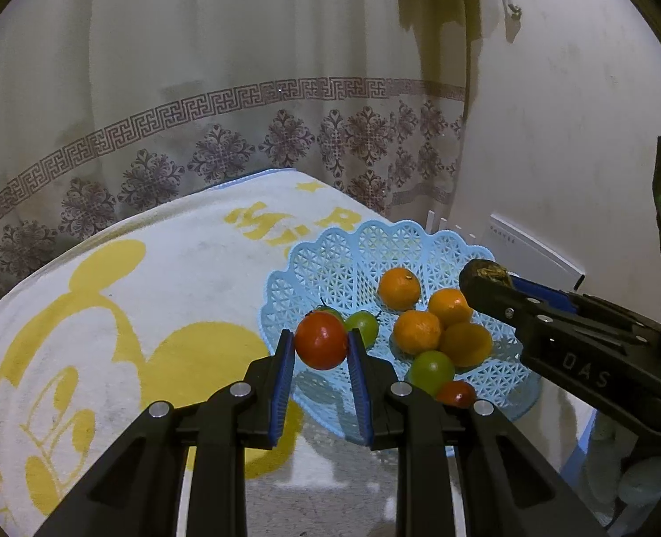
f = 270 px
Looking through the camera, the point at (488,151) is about 763mm away.
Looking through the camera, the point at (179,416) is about 66mm away.
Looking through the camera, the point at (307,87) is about 496mm away.
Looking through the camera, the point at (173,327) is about 236mm away.
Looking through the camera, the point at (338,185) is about 591mm away.
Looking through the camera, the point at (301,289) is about 221mm away.
